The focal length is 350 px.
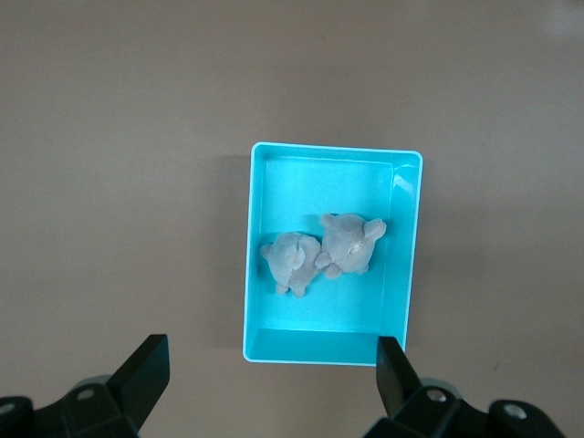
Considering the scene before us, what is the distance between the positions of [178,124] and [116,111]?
0.340 feet

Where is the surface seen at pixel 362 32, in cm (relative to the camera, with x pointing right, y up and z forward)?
(11.2, 31.5, 58.2)

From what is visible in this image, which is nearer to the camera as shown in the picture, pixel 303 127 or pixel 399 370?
pixel 399 370

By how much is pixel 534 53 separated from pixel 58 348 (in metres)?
0.965

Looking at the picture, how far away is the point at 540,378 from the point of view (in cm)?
65.2

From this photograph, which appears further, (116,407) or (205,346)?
(205,346)

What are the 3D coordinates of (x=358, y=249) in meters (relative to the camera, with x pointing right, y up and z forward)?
(0.096, -0.040, 0.537)

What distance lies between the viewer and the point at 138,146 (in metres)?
0.587

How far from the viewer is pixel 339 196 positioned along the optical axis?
0.607m

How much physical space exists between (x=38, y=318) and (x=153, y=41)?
20.13 inches

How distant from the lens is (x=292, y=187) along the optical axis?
0.602 meters

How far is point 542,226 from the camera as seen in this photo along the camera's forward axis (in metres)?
0.623

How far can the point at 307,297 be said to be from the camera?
2.038 ft

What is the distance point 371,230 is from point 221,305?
0.291 metres

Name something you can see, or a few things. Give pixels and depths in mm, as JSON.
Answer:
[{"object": "plush toys", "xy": [321, 251], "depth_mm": 561}, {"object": "blue container", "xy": [398, 256], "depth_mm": 569}]

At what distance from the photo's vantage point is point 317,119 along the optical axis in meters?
0.593

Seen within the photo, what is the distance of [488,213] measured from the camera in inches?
24.32

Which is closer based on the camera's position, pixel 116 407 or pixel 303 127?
pixel 116 407
